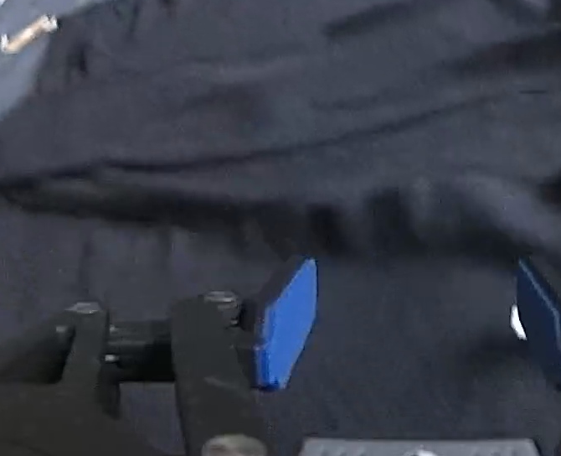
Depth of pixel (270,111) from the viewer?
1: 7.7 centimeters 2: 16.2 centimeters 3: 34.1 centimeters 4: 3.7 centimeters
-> 3: 34.1 centimeters
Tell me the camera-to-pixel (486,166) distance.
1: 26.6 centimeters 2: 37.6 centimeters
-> 1: 26.6 centimeters
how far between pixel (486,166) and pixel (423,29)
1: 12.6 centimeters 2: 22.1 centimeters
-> 1: 12.6 centimeters
